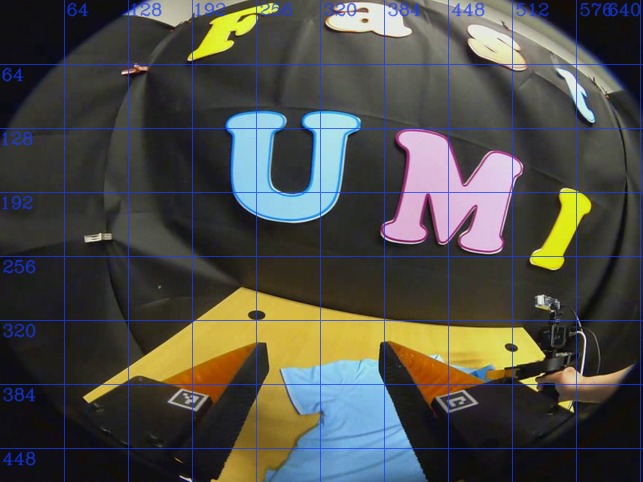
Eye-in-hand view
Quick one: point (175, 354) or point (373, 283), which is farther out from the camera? Point (373, 283).
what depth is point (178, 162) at Around 0.556 m.
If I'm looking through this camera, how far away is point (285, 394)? Around 0.378 m.
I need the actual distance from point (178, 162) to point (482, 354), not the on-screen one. Around 1.109 m.
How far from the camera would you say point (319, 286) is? Around 0.662 m.
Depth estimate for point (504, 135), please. Around 0.386 m.
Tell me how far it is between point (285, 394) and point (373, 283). Around 0.396 m.
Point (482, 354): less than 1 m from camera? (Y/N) Y.
